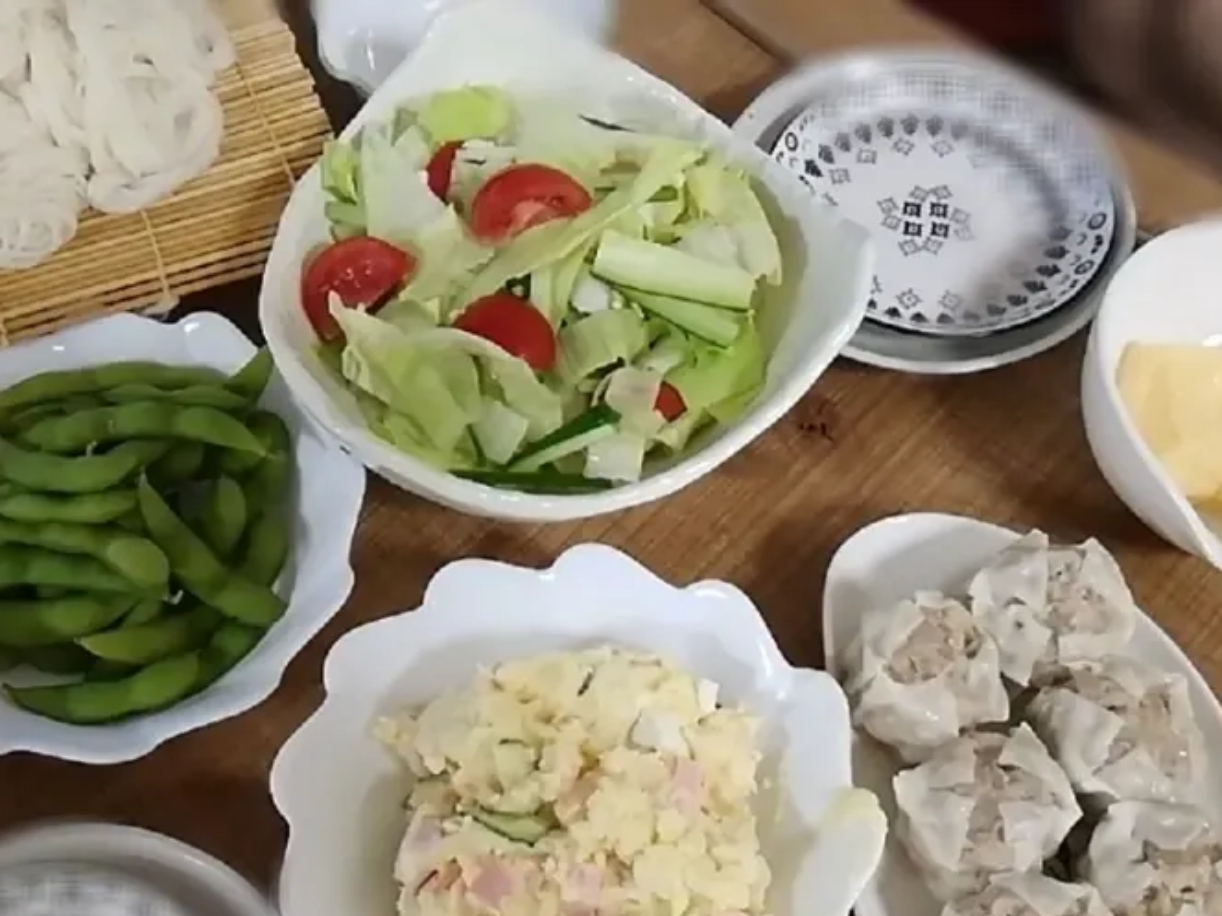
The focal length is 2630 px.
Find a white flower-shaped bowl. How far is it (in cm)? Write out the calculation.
Position in the image: (531, 622)
Endpoints: (271, 787), (885, 832)
Size in the image = sqrt((885 - 271)**2 + (832 - 787)**2) = 616 px
Physical size ~ 16.1 cm
Distance = focal length * physical size / size in the image = 2630 * 16.1 / 616 = 68.7 cm
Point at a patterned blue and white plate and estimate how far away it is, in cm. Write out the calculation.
Position in the image: (961, 194)
Endpoints: (802, 113), (1101, 268)
Size in the image = sqrt((1101 - 802)**2 + (268 - 113)**2) = 337 px
Physical size ~ 10.6 cm
Distance = focal length * physical size / size in the image = 2630 * 10.6 / 337 = 82.7 cm
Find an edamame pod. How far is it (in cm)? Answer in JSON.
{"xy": [83, 542], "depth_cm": 70.8}
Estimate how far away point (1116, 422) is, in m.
0.742
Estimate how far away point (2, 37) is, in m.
0.801
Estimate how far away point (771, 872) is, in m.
0.685
